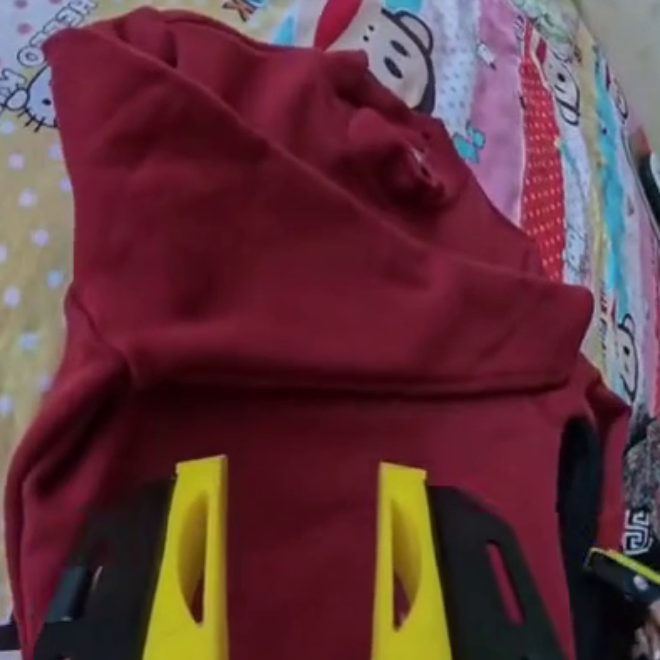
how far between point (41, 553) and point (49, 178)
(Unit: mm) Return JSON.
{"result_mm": 165}
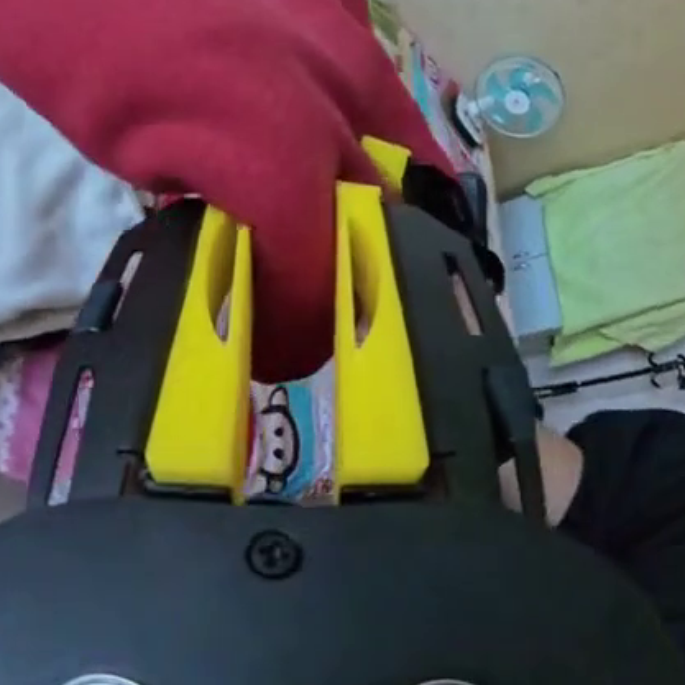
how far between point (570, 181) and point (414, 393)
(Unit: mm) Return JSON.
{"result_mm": 2771}
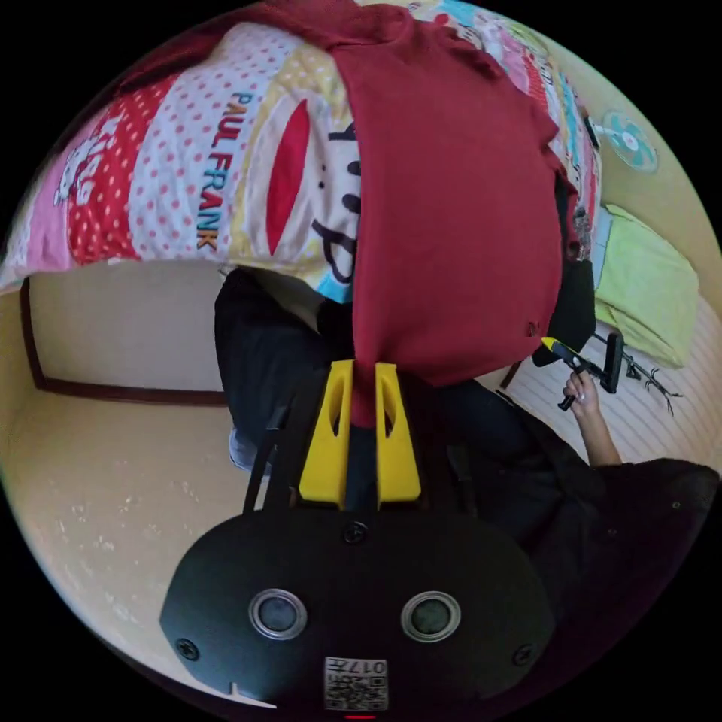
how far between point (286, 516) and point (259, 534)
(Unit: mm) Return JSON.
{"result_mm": 10}
